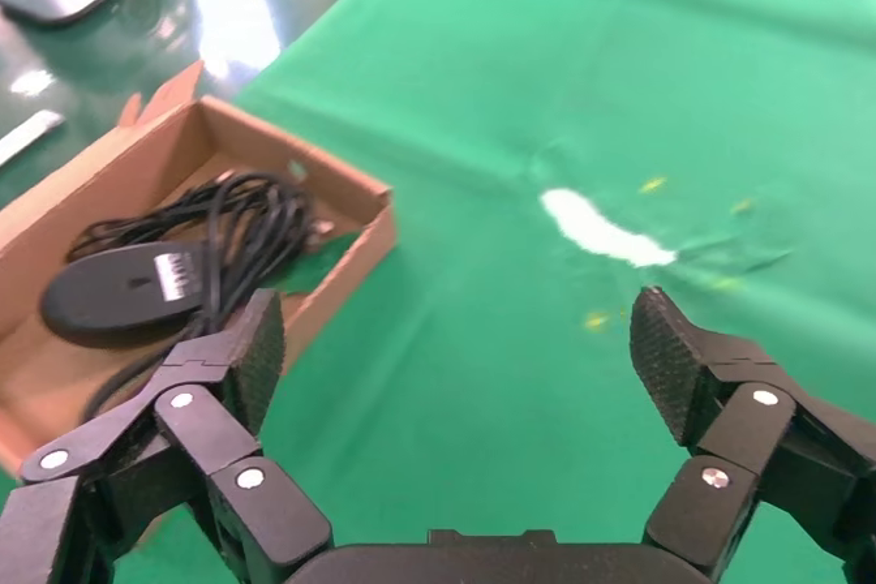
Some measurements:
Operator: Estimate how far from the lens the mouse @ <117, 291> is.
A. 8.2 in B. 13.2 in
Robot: B
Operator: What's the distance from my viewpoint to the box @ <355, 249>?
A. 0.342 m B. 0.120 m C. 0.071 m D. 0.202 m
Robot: A
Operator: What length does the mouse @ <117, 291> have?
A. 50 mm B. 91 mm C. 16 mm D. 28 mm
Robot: B
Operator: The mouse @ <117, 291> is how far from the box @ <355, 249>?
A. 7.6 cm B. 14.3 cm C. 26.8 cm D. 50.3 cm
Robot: B
